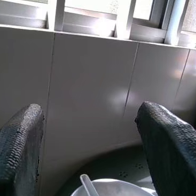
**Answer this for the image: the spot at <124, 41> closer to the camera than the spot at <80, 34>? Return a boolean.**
False

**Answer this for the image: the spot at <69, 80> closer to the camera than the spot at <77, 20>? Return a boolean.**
True

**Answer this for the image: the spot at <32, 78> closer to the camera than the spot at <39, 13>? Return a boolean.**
True

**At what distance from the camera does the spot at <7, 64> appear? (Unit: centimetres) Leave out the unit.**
28.7

